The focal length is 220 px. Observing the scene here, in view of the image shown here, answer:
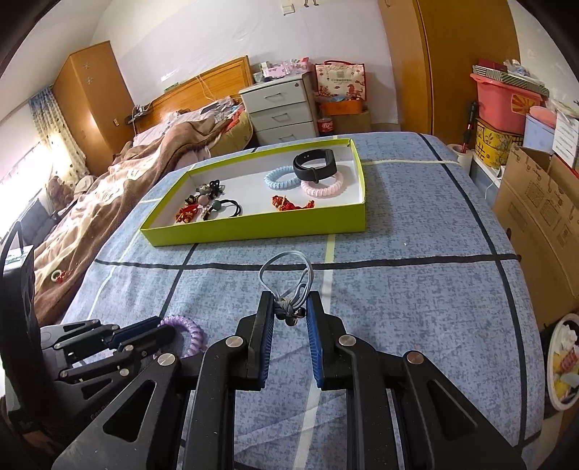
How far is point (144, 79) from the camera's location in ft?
4.700

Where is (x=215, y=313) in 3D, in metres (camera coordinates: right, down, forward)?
(-0.060, 0.059, 0.172)

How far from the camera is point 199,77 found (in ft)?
4.443

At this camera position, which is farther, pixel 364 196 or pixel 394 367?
pixel 364 196

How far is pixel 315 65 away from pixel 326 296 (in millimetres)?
1595

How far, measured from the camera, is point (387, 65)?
3.614 ft

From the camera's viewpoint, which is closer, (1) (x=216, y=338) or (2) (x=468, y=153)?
(1) (x=216, y=338)

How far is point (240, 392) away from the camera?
0.123 metres

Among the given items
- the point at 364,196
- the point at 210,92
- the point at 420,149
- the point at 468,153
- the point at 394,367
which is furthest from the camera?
the point at 210,92

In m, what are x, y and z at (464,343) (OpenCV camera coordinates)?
(0.116, 0.066, 0.101)

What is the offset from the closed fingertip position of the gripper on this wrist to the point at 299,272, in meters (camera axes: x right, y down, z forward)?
(0.008, -0.012, 0.052)

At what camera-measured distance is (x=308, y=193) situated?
24.7 cm

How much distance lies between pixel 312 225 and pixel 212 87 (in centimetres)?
184.0

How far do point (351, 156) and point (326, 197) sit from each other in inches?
3.74

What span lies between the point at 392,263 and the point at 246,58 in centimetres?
179.1

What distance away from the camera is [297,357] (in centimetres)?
13.3

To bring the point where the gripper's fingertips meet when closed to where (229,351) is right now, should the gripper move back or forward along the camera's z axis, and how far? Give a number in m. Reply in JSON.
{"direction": "back", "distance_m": 0.059}

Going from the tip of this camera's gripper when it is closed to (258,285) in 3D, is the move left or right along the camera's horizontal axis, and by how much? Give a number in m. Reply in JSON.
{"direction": "left", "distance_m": 0.025}

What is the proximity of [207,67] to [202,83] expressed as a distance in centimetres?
16.7

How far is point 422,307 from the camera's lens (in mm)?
130

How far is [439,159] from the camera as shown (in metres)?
0.242

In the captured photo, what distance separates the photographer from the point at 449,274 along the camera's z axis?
13.8 cm

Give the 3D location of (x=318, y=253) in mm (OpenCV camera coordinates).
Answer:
(27, 9, 190)

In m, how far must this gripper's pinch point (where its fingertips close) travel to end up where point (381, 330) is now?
0.064

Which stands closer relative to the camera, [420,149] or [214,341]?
[214,341]

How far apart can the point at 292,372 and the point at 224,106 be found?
5.485ft

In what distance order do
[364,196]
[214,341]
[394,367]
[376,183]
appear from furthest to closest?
[376,183], [364,196], [214,341], [394,367]
